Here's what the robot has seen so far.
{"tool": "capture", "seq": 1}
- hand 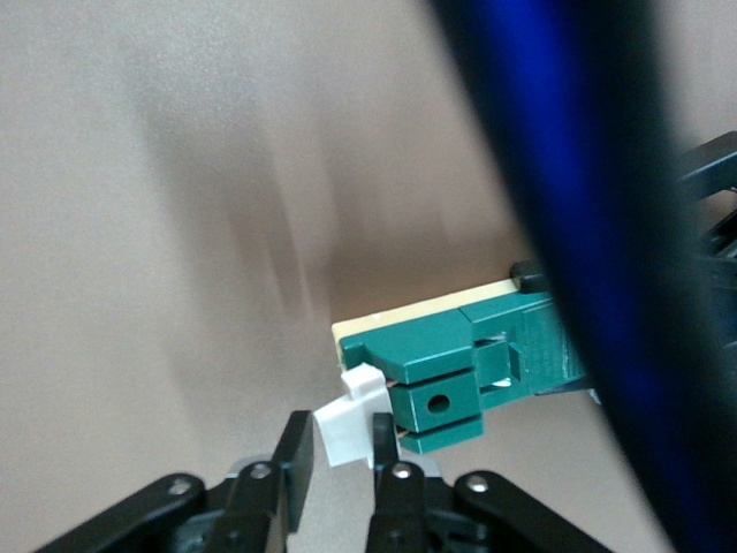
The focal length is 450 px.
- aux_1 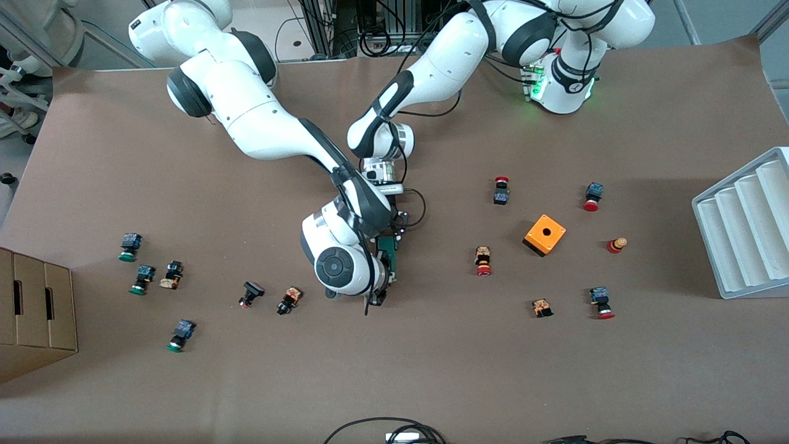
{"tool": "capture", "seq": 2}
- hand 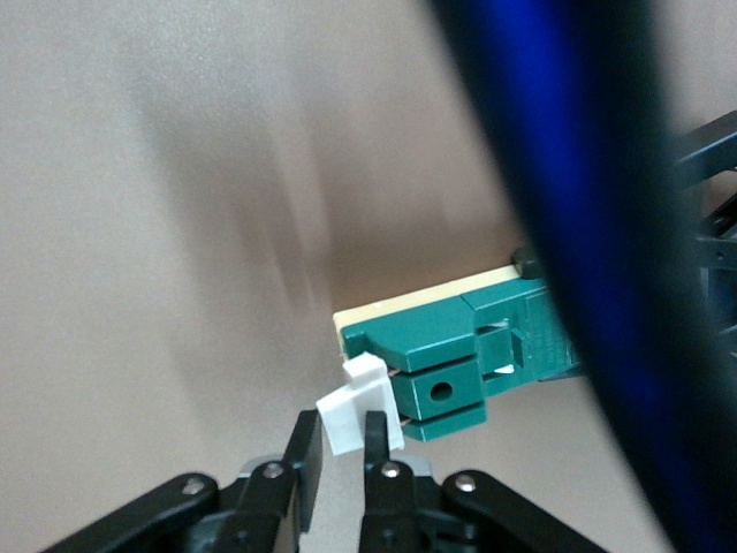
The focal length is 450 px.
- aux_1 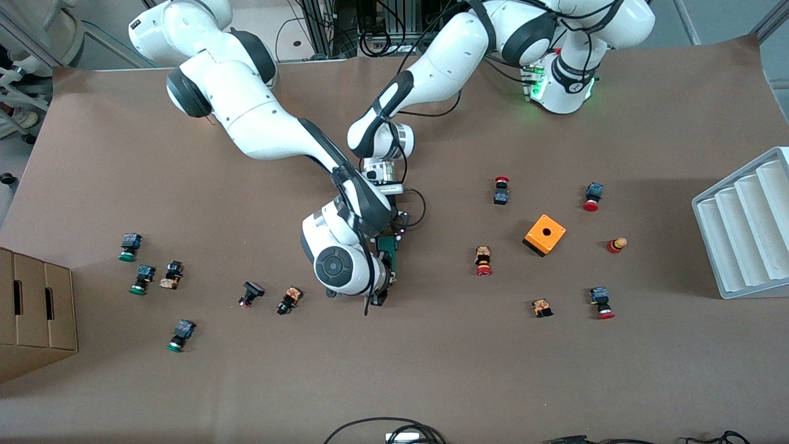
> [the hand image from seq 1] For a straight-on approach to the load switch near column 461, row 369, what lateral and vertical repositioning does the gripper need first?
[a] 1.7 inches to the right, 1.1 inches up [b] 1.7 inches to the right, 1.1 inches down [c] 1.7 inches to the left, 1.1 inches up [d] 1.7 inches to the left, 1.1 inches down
a
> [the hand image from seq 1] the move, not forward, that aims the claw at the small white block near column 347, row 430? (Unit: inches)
0.1 inches to the right, 0.3 inches up
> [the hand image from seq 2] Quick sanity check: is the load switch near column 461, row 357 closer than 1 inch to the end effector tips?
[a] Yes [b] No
b
